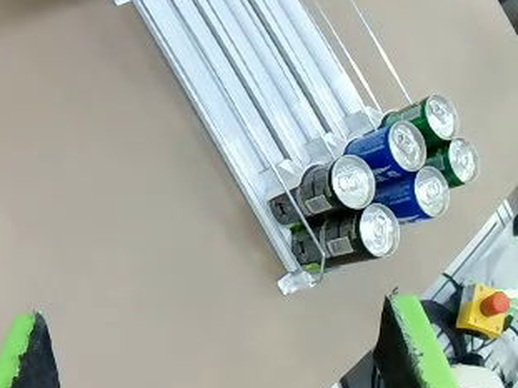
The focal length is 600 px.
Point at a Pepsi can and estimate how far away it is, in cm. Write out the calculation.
Location: (395, 149)
Opposite edges: (377, 128), (398, 177)
Size in the image = √((398 − 377)² + (177 − 128)²) = 53 px
Real size ≈ 5.3 cm
Distance = focal length × real size / size in the image = 600 × 5.3 / 53 = 60.0 cm
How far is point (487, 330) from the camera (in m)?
0.853
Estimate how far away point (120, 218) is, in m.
0.580
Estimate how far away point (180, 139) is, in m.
0.630
